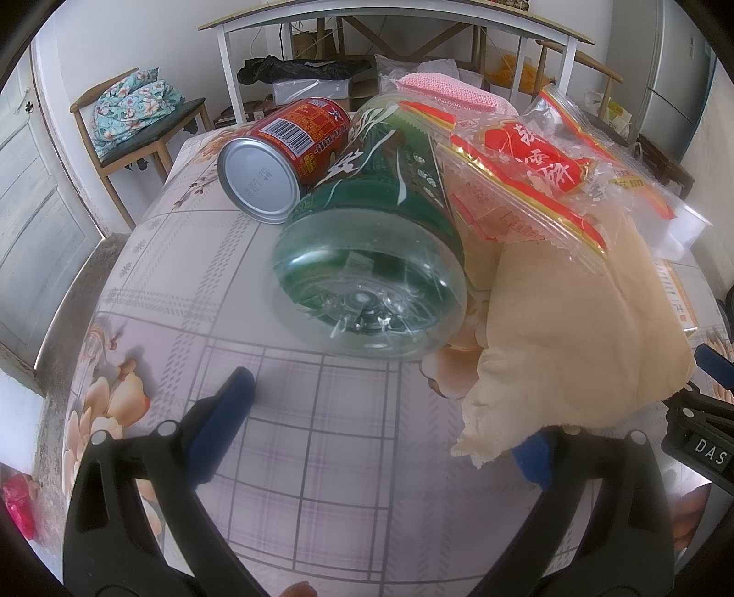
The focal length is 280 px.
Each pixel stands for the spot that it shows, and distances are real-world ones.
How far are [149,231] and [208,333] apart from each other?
0.453 ft

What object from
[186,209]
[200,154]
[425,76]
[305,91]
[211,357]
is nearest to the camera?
[211,357]

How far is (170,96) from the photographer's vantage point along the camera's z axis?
74.5 cm

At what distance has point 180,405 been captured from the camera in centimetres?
10.7

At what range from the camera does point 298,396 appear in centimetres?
11.4

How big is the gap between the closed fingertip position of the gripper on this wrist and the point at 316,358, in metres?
0.025

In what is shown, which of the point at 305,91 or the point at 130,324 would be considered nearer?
the point at 130,324

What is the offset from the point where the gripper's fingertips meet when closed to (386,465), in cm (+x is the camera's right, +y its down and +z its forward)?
(0.7, 3.4, -3.3)

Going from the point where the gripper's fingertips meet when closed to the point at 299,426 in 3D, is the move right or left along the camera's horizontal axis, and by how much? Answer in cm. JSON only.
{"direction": "left", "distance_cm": 2.9}

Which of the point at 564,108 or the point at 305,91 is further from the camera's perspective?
the point at 305,91

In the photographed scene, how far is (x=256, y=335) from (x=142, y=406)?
0.079 meters

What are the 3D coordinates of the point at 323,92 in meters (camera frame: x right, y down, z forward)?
(-0.173, -0.745, 0.853)

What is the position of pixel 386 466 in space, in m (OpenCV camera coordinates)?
(0.007, 0.069, 0.097)

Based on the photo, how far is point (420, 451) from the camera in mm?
100

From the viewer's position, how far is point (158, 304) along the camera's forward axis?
14.1 cm

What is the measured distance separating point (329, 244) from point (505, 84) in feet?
5.860

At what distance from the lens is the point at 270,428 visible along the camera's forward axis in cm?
10.5

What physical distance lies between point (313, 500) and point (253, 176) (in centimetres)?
17.3

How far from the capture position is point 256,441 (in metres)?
0.101

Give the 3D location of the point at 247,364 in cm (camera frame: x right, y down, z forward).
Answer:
(-5.8, 3.4, 12.2)

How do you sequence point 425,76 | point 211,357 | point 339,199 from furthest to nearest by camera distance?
point 425,76 → point 211,357 → point 339,199

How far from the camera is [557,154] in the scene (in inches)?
4.36

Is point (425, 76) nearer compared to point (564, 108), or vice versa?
point (564, 108)

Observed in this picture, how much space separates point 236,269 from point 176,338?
55mm

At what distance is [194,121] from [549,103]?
1256mm

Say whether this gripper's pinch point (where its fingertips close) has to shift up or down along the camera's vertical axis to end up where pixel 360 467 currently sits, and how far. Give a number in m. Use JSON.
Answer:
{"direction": "down", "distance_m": 0.035}

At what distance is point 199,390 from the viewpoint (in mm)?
113
